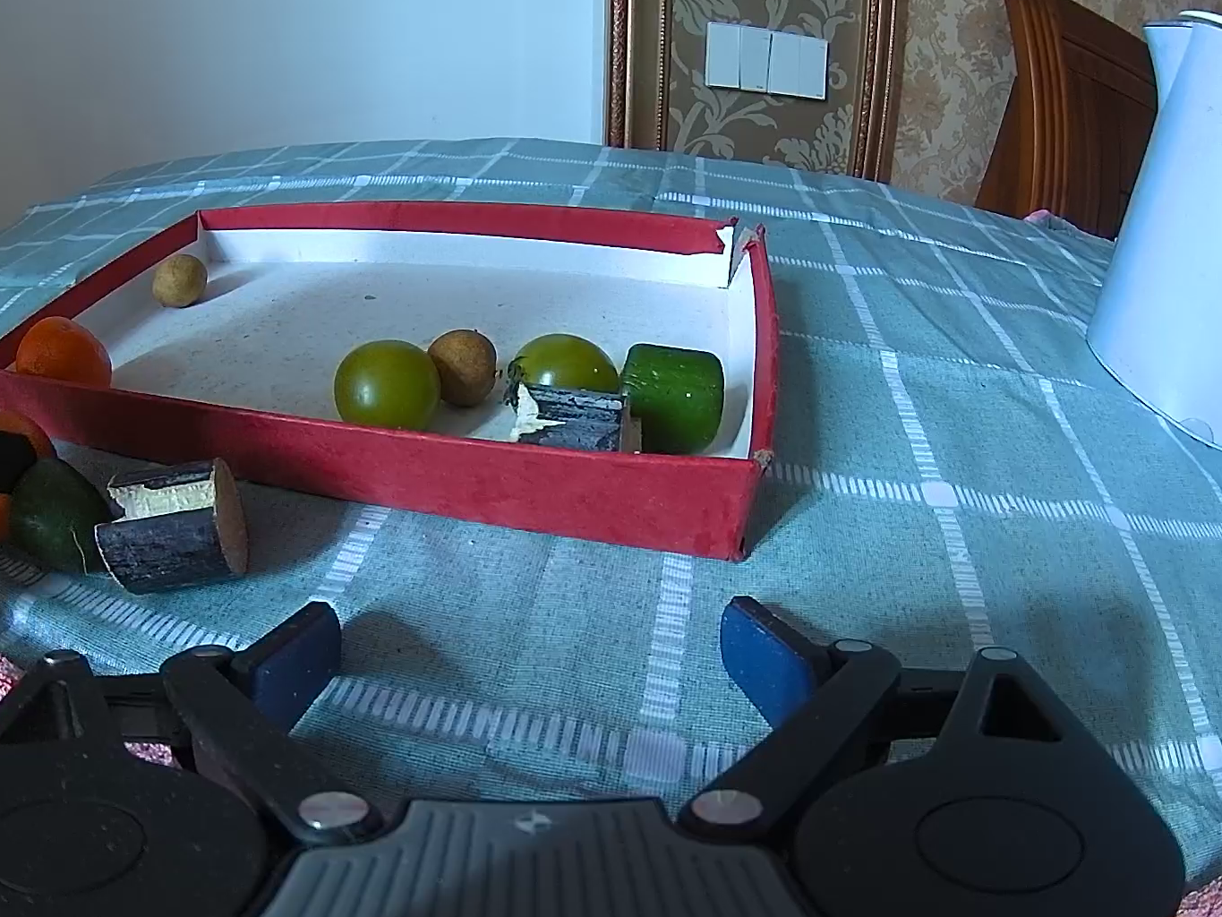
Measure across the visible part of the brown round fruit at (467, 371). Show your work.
True size ~ 2.7 cm
Edges: (455, 330), (477, 404)
Size in the image = sqrt((477 - 455)**2 + (404 - 330)**2) = 77 px
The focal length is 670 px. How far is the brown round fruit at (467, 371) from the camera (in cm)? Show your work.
Depth = focal length * true size / size in the image = 670 * 2.7 / 77 = 23.5 cm
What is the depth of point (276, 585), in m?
0.172
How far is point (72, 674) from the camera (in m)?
0.070
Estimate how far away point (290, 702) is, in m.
0.105
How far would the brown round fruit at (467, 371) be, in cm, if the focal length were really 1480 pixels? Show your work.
Depth = focal length * true size / size in the image = 1480 * 2.7 / 77 = 51.9 cm
